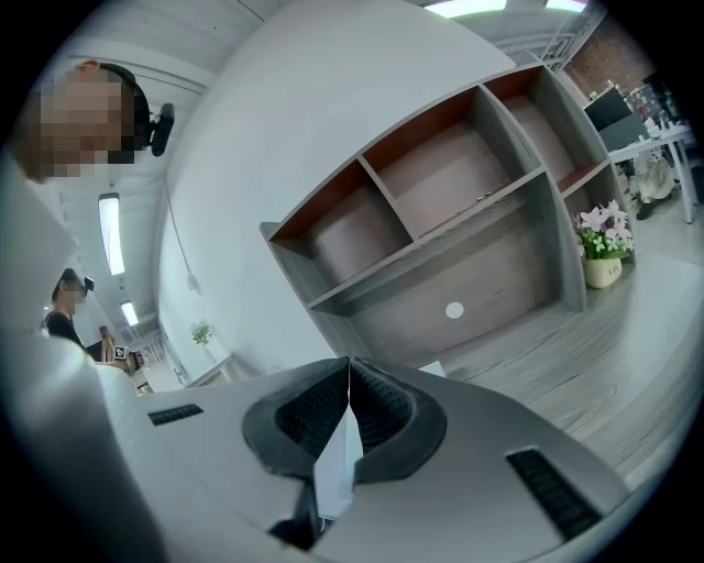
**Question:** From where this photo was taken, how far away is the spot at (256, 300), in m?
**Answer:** 0.701

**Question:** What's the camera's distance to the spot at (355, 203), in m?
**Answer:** 0.446

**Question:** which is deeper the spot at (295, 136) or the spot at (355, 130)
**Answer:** spot at (295, 136)

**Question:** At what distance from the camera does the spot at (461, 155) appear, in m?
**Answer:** 0.314

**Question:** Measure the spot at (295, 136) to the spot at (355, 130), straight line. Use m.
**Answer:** 0.222

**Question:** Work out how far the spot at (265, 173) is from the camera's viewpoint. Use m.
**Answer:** 0.523

